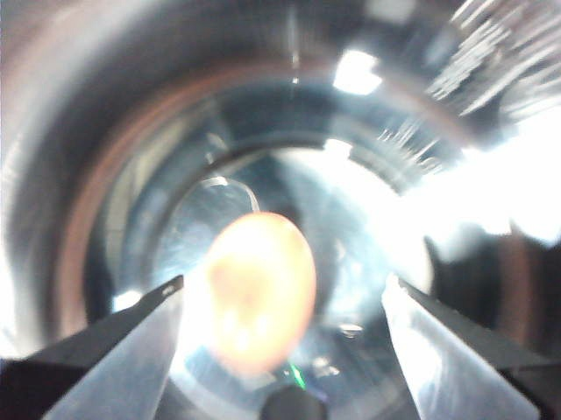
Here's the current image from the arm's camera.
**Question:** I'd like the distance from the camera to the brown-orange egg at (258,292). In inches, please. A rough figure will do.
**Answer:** About 5 inches.

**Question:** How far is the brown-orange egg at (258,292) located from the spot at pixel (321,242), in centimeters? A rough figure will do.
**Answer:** About 7 centimeters.

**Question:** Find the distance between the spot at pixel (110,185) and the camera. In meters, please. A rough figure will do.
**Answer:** About 0.16 meters.

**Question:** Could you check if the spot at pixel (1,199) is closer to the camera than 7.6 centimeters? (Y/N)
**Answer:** N.

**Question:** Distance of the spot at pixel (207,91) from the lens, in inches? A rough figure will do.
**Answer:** About 7 inches.

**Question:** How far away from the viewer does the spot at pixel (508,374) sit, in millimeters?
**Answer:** About 68 millimeters.

